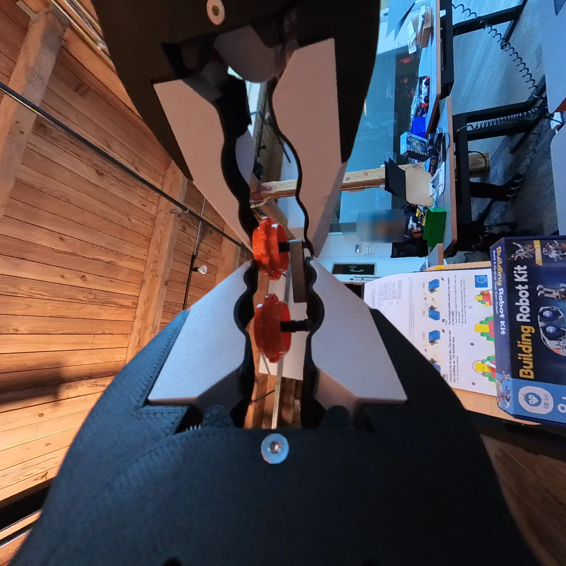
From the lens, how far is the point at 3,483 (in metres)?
1.608

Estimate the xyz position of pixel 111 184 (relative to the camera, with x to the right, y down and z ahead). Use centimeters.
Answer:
(-159.1, -91.7, 220.7)

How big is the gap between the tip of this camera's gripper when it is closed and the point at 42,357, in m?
2.497

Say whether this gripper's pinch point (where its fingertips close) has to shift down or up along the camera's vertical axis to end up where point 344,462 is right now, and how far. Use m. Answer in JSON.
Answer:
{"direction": "down", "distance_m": 0.051}

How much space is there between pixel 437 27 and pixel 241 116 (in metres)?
3.090

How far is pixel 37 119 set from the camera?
67.49 inches

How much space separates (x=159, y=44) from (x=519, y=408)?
24.55 inches

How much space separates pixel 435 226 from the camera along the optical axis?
184.7 centimetres

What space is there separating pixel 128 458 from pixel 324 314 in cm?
6.9

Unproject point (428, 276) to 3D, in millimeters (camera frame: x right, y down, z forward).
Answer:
(387, -17, 633)

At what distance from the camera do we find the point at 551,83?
2.244ft

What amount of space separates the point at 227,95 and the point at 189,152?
0.097ft

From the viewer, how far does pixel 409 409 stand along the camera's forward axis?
0.061m

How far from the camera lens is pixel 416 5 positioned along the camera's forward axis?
2.860 meters

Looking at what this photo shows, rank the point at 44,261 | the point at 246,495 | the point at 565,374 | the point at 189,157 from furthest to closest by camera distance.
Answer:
the point at 44,261, the point at 565,374, the point at 189,157, the point at 246,495

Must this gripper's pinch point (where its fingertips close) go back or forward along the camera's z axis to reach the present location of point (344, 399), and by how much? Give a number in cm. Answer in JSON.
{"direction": "back", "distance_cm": 8.8}

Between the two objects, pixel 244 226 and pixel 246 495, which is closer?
pixel 246 495

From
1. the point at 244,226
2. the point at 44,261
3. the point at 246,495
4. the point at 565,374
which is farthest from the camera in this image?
the point at 44,261

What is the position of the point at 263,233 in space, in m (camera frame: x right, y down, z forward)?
(-0.011, -0.028, 0.134)

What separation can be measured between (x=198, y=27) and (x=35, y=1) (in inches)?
111.93

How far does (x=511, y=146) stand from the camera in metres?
2.147

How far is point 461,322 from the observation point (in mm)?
568

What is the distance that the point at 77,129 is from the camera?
1938 millimetres

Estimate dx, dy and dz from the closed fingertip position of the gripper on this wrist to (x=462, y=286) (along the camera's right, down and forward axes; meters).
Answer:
(0.442, 0.024, 0.429)

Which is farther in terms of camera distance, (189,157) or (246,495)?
(189,157)

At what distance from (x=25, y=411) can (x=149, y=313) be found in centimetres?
104.9

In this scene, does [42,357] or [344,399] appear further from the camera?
[42,357]
